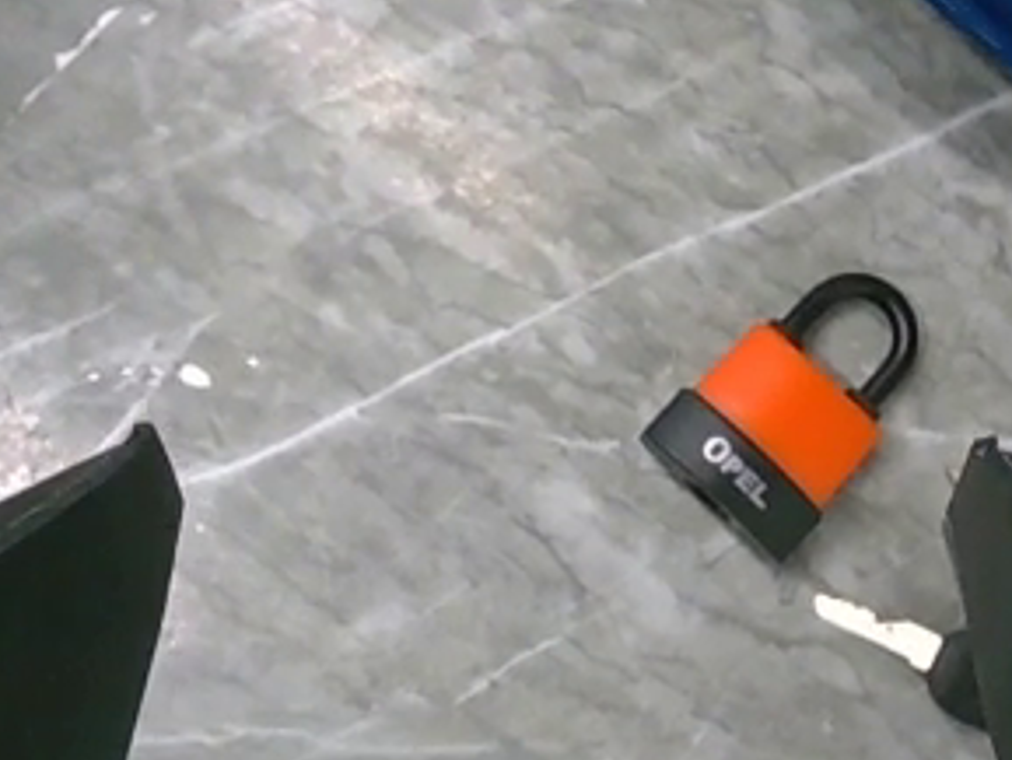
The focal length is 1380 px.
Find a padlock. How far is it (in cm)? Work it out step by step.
Pixel: (772, 432)
Opposite edges: (743, 341), (862, 460)
Size in the image = √((862 − 743)² + (460 − 341)²) = 168 px
Actual size ≈ 4.1 cm
Distance = focal length × actual size / size in the image = 1380 × 4.1 / 168 = 33.7 cm
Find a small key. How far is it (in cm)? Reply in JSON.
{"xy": [936, 653], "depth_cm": 34.5}
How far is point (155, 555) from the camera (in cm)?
14.5
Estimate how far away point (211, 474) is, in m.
0.350
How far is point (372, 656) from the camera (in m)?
0.344
